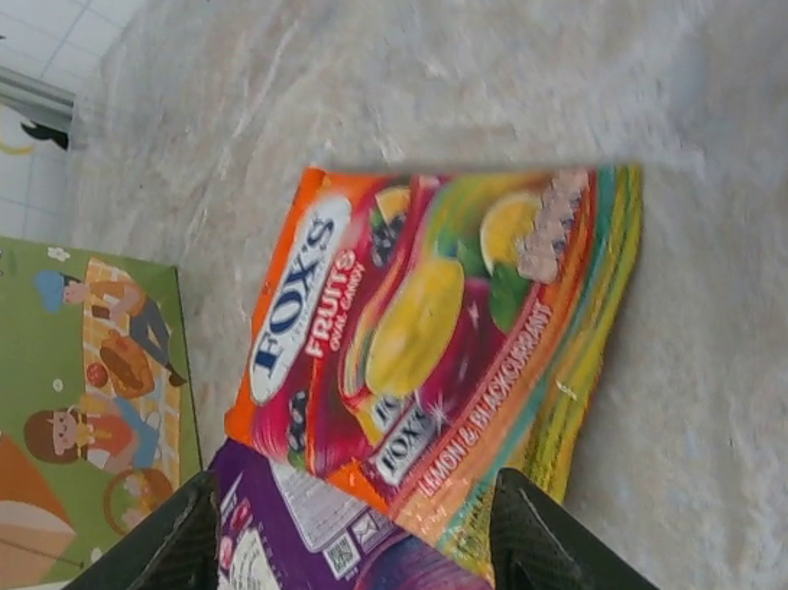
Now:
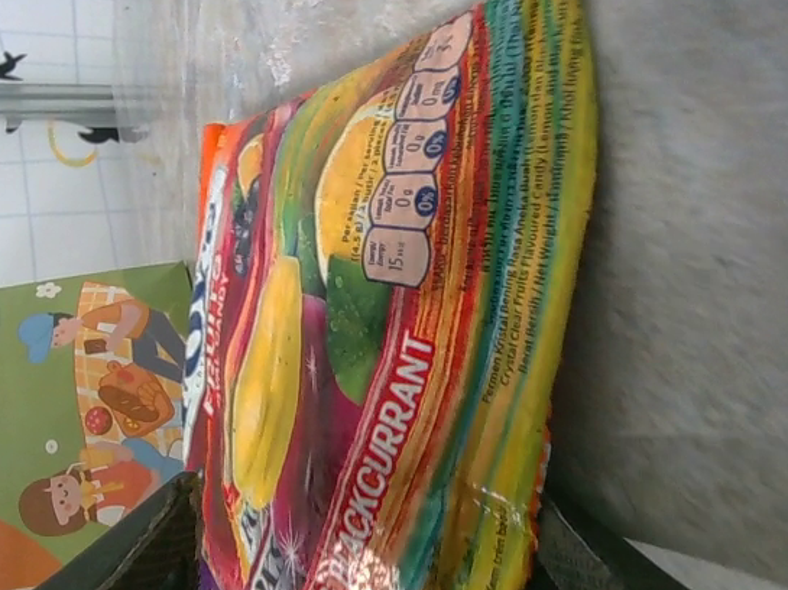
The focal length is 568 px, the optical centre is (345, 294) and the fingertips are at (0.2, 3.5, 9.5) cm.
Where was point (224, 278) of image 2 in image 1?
[360, 267]
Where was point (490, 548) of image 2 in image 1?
[563, 411]
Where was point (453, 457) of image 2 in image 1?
[555, 363]
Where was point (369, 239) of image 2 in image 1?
[522, 257]
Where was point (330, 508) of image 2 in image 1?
[480, 384]
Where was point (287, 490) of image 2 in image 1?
[437, 380]
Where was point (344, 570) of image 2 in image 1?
[483, 418]
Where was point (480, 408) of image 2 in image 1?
[570, 343]
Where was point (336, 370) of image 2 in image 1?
[493, 316]
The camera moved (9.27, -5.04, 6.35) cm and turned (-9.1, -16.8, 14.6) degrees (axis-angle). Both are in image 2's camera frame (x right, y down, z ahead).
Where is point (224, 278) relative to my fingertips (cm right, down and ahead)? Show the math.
Match in image 1: (360, 267)
Lens distortion: small
Corrected for the turn = (360, 267) rotated by (9.1, 16.8, -14.6) degrees = (513, 146)
Parallax in x = 513 - 224 = 289 px
Pixels from centre = 513 - 345 = 168 px
Depth = (focal length * move right - pixels from centre * move ahead) / parallax = (568 * 9.27 - 168 * 6.35) / 289 = (5265.36 - 1066.8) / 289 = 4198.56 / 289 = 14.5 cm
Right of the camera = (x - centre x) * depth / focal length = (224 - 345) * 14.5 / 568 = -3.1 cm
Down from the camera = (y - centre y) * depth / focal length = (278 - 294) * 14.5 / 568 = -0.4 cm
Offset = (right, down, depth) - fingertips = (-3.1, -0.4, 14.5) - (0.2, 3.5, 9.5) = (-3.3, -3.9, 5.0) cm
Would closing now pinch that exact spot? no
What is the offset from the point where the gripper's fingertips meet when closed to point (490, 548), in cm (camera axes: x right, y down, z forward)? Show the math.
Match in image 1: (563, 411)
Lens distortion: small
Corrected for the turn = (563, 411) rotated by (9.1, 16.8, -14.6) degrees = (795, 240)
Parallax in y = 240 - 548 = -308 px
Pixels from centre = 240 - 294 = -54 px
Depth = (focal length * move down - pixels from centre * move ahead) / parallax = (568 * (-5.04) - (-54) * 6.35) / (-308) = (-2862.72 - (-342.9)) / (-308) = -2519.82 / (-308) = 8.2 cm
Right of the camera = (x - centre x) * depth / focal length = (490 - 345) * 8.2 / 568 = 2.1 cm
Down from the camera = (y - centre y) * depth / focal length = (548 - 294) * 8.2 / 568 = 3.7 cm
Offset = (right, down, depth) - fingertips = (2.1, 3.7, 8.2) - (0.2, 3.5, 9.5) = (1.9, 0.2, -1.3) cm
Would closing now pinch that exact spot? yes
